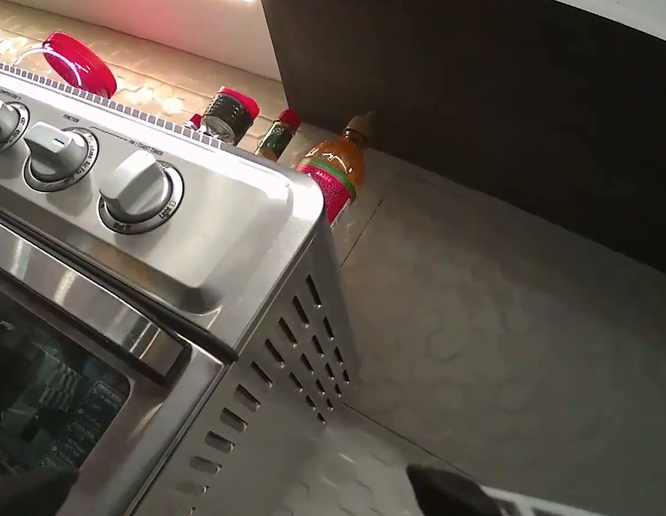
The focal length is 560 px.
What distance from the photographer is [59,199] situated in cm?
30.9

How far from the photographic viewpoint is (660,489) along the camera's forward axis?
0.56 metres

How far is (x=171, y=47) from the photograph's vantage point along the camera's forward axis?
890 millimetres

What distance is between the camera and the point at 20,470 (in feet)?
0.81

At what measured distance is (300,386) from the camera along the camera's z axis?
401mm

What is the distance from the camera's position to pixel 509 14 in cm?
48.6

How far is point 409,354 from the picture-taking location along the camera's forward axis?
64.6cm

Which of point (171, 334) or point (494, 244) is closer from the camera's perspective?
point (171, 334)

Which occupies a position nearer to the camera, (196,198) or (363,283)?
(196,198)

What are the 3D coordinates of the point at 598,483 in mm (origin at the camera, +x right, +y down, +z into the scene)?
(281, 228, 567)

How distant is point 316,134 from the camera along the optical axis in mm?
777

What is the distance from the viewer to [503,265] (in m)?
0.68

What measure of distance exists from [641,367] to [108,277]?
57.5 centimetres

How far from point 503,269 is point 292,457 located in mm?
350

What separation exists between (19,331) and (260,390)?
14.2 cm

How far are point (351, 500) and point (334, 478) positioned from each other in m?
0.03

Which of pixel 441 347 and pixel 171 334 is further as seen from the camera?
pixel 441 347

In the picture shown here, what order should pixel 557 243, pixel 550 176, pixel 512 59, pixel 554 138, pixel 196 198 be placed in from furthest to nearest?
pixel 557 243 → pixel 550 176 → pixel 554 138 → pixel 512 59 → pixel 196 198

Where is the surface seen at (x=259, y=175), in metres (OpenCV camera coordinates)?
(-0.039, -0.047, 0.307)

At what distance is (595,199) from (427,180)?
0.20 m

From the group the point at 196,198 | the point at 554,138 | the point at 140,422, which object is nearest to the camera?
the point at 140,422

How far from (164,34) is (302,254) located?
70.9cm

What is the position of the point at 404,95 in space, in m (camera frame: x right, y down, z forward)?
(0.080, -0.181, 0.644)
